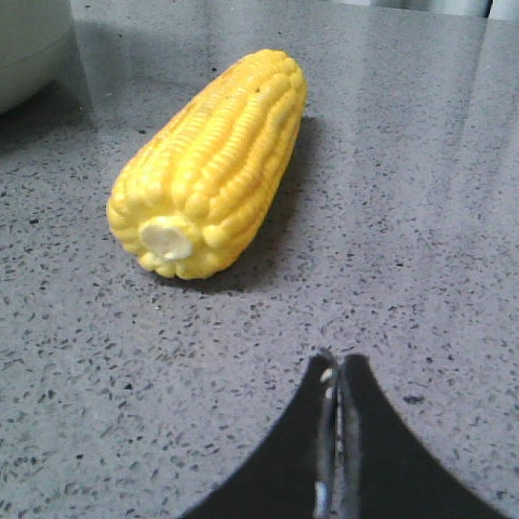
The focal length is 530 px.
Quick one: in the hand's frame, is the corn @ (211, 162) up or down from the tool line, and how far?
3.5 centimeters up
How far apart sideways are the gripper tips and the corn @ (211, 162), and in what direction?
4.3 centimeters to the left
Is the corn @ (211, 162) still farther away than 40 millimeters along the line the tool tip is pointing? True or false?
true
